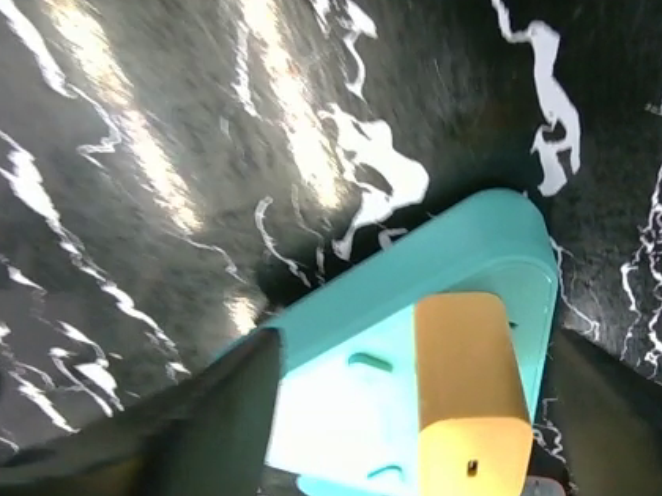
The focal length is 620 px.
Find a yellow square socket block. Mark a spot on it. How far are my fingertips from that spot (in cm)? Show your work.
Where the fingertips would meet: at (416, 340), depth: about 14.9 cm
Yellow square socket block: at (475, 438), depth: about 14.2 cm
Forward = object depth - fingertip depth = 14.2 - 14.9 = -0.7 cm
Right of the fingertips: about 1.4 cm
Down from the fingertips: about 2.2 cm
Distance = sqrt(forward^2 + right^2 + down^2) = sqrt((-0.7)^2 + 1.4^2 + 2.2^2) = 2.7 cm
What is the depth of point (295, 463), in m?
0.22
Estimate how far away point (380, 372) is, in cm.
18.6
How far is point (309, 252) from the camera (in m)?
0.22
